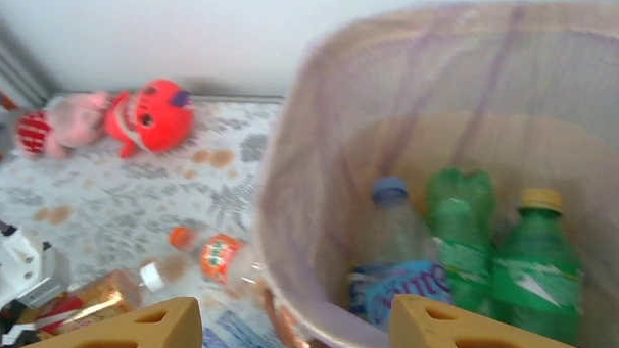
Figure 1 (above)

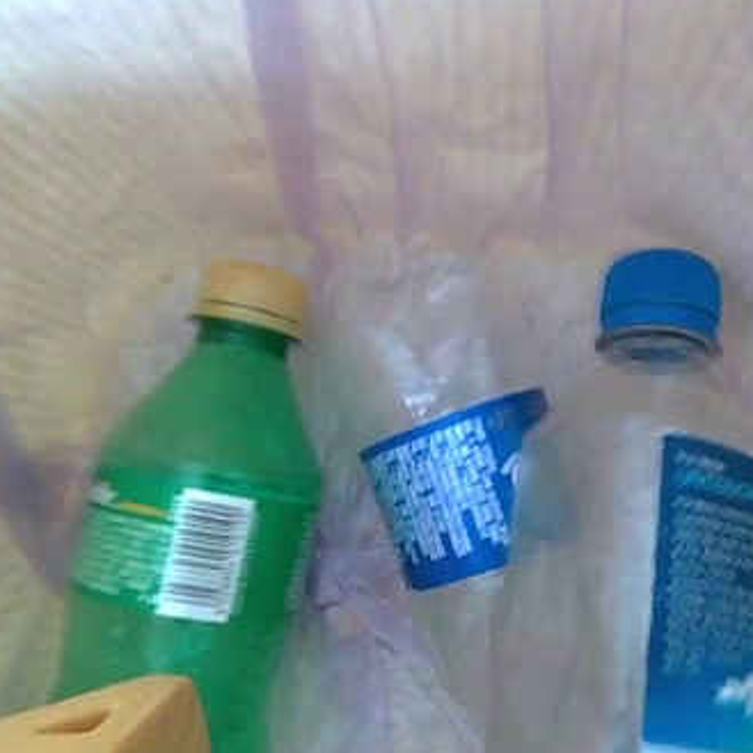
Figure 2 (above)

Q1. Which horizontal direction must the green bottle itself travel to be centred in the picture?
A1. right

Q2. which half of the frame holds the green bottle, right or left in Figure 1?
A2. right

